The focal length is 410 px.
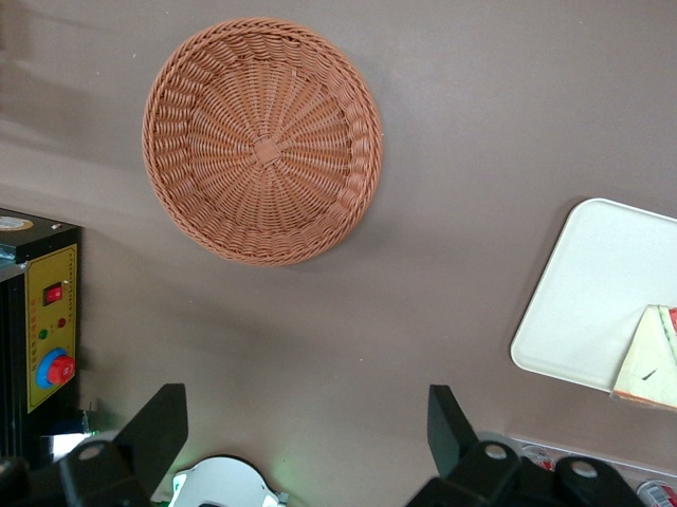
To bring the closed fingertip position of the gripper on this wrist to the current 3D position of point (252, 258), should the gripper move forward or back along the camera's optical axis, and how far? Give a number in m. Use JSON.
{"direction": "forward", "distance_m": 0.372}

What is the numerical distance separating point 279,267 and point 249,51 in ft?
0.927

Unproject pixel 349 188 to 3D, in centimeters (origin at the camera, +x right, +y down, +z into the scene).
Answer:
(1.1, -9.1, 53.0)

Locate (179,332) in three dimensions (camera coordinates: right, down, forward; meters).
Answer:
(-0.250, 0.113, 0.631)

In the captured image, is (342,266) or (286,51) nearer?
(286,51)

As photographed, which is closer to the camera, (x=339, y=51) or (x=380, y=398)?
(x=339, y=51)

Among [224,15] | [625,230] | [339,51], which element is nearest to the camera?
[339,51]

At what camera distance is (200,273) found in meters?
0.601

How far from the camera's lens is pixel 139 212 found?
0.579 metres

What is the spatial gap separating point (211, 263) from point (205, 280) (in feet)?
0.093

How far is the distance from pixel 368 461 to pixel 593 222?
1.647 feet

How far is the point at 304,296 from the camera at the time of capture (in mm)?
602

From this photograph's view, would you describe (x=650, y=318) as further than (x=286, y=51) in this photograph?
Yes

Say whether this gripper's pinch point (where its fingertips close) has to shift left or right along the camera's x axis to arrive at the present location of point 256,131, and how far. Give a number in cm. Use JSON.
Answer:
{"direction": "left", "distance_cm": 9.8}

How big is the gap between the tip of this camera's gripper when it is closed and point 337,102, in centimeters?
42.6

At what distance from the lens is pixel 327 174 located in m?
0.539

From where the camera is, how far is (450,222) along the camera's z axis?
1.826 ft

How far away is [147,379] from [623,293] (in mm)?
729

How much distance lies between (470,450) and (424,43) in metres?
0.502

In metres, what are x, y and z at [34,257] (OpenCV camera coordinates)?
(-0.382, -0.002, 0.507)

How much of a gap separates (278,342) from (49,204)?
0.385 metres

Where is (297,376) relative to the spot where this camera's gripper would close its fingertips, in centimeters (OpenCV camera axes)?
(-5.6, 13.2, 47.8)

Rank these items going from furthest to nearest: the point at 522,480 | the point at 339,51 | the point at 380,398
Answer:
the point at 380,398 → the point at 339,51 → the point at 522,480

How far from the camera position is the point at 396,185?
546 mm

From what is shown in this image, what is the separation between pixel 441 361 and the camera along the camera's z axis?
2.031 ft

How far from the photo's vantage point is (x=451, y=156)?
532 mm

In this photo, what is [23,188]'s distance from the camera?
0.578 m
